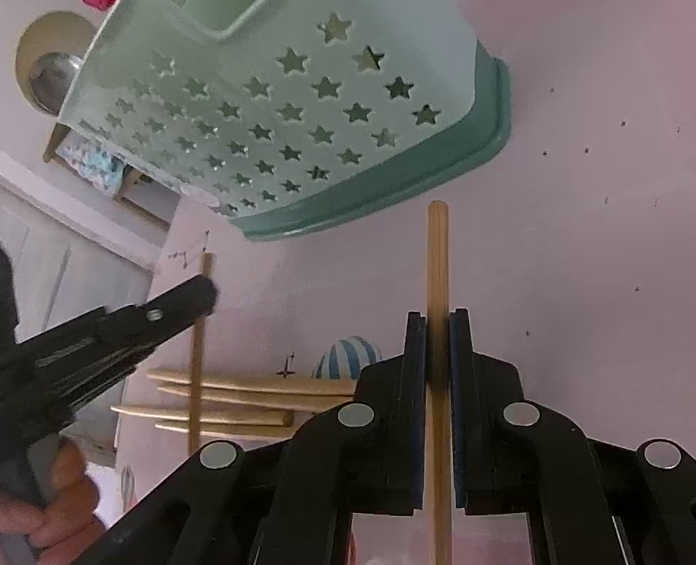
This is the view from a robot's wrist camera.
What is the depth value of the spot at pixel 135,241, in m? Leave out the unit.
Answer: 1.619
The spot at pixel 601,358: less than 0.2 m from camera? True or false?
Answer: true
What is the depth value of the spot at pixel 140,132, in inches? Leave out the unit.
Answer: 7.3
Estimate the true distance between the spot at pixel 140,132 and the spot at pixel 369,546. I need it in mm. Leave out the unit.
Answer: 196
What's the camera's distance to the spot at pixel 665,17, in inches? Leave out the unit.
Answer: 4.9
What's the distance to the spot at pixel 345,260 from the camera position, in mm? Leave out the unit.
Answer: 208
